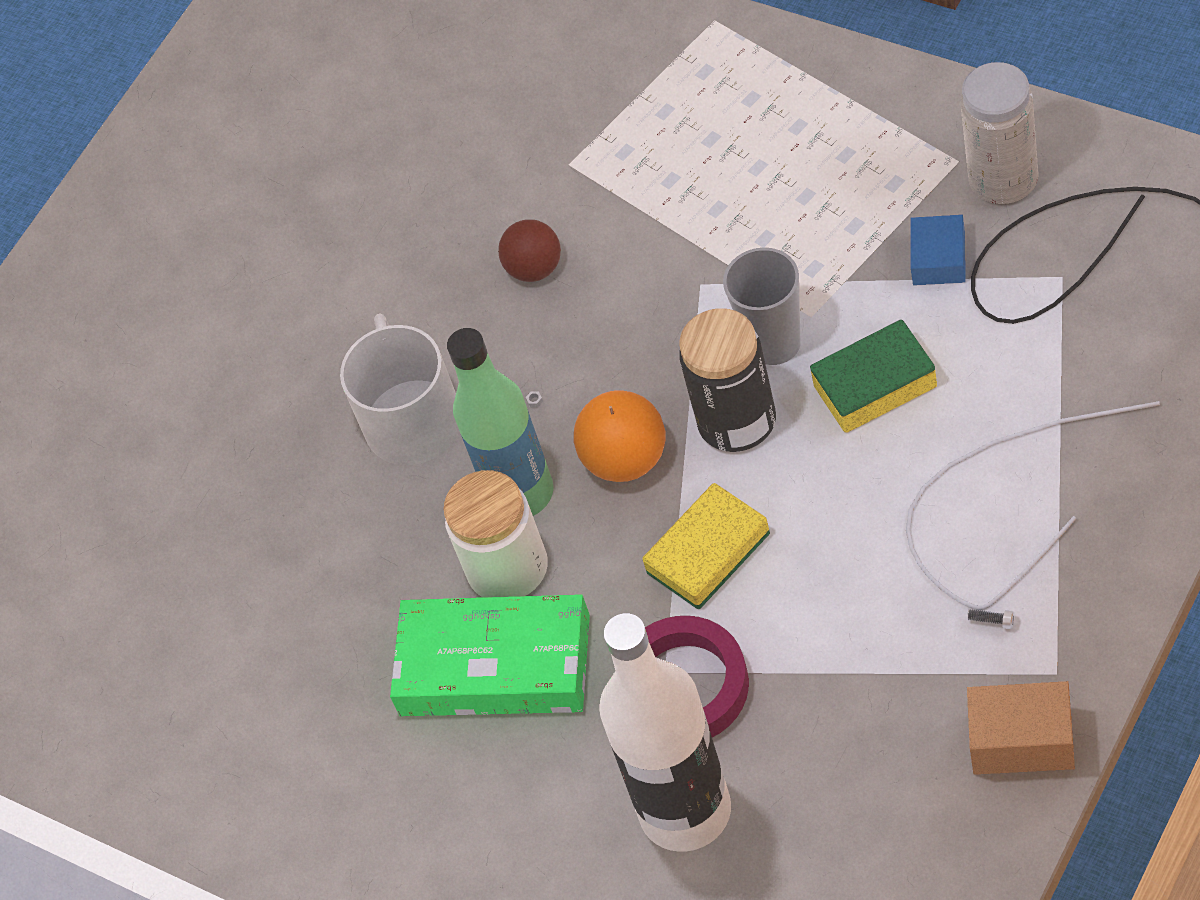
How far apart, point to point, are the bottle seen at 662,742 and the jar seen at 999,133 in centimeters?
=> About 67 cm.
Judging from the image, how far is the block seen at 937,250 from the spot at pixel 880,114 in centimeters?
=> Somewhere around 19 cm.
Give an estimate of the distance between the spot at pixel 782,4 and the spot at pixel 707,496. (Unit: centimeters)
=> Roughly 166 cm.
